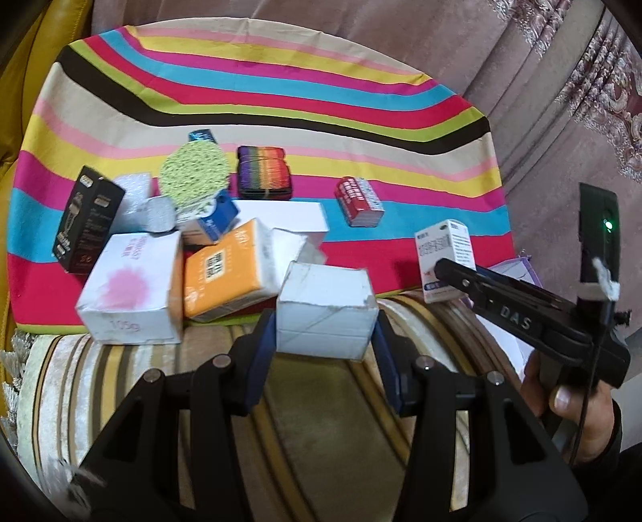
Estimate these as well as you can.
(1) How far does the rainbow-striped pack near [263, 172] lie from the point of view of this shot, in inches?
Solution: 9.5 in
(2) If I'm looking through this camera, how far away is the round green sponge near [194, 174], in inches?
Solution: 8.5 in
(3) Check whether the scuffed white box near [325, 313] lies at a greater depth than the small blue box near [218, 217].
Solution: No
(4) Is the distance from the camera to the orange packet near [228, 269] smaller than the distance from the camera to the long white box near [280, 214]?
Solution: Yes
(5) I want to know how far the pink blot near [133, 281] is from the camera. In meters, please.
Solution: 0.118 m
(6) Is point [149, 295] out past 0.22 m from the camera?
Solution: No
